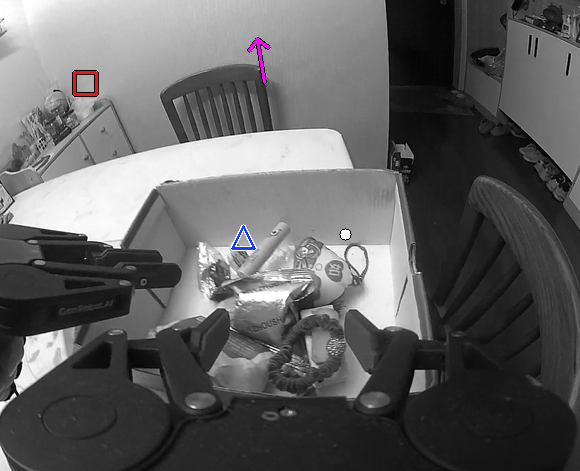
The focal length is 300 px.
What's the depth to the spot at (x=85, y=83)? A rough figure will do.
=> Estimated at 1067 mm.
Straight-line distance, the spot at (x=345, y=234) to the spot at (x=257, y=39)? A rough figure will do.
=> I'd say 1062 mm.
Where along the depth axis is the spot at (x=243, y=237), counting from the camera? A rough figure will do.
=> That's 376 mm.
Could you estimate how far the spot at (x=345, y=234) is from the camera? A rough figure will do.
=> I'd say 348 mm.
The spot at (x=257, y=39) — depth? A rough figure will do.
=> Somewhere near 1019 mm.
